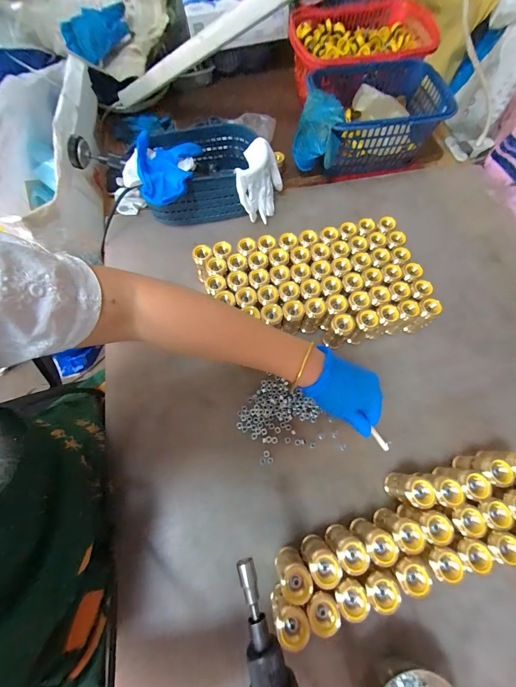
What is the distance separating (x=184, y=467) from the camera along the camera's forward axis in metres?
0.360

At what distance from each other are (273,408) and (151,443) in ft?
0.565

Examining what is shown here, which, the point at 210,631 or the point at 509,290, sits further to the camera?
the point at 509,290

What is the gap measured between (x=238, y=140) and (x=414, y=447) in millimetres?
597

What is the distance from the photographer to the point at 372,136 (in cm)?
47.5

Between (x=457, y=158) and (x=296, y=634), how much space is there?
2.814 feet

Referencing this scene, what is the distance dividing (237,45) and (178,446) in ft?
2.646

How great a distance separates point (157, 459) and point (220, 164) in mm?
561

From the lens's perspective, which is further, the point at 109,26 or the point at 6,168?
the point at 109,26

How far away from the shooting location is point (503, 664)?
0.959ft

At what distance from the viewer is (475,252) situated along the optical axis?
47.4 cm

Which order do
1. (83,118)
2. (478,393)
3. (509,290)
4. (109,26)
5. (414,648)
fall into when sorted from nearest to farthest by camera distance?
1. (414,648)
2. (478,393)
3. (509,290)
4. (83,118)
5. (109,26)

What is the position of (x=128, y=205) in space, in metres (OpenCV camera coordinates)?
(-0.257, -0.273, 0.536)

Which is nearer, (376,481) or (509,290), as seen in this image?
(376,481)

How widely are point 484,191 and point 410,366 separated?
0.420 m

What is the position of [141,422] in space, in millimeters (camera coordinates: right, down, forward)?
(-160, 108, 372)

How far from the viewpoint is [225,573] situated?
0.315 meters

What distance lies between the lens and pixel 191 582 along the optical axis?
1.018 ft

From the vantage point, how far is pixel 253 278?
41.4cm

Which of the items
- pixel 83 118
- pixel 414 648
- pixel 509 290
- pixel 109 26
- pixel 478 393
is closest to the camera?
pixel 414 648

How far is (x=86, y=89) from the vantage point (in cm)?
48.7

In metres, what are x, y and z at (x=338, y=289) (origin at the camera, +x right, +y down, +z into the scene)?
(0.118, -0.080, 0.399)

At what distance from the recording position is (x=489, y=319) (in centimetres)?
41.1
